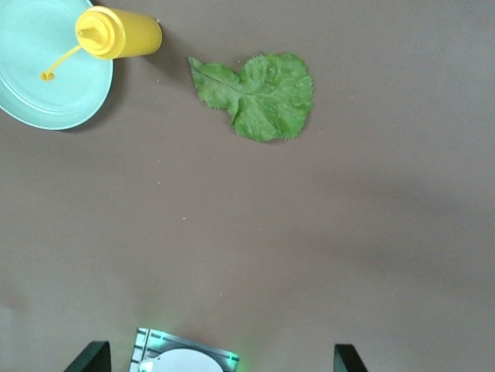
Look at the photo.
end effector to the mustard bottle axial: 22.7 centimetres
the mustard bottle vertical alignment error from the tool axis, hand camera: up 21.0 centimetres
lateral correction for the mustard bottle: left
